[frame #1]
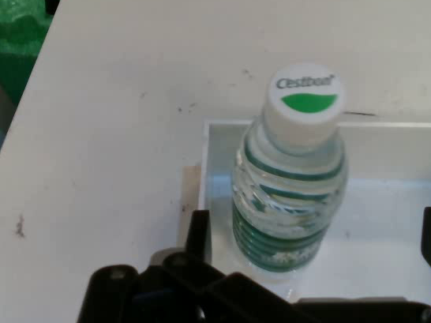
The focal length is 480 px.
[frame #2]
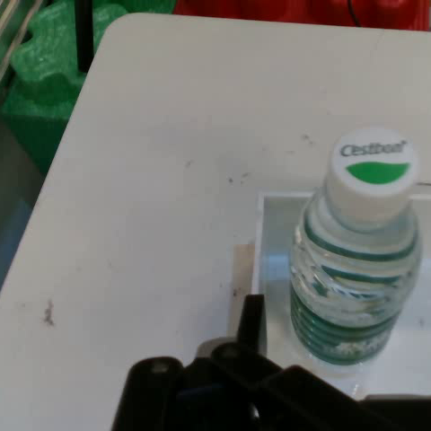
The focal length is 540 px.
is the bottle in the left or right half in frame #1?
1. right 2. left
1
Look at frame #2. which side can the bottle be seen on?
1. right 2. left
1
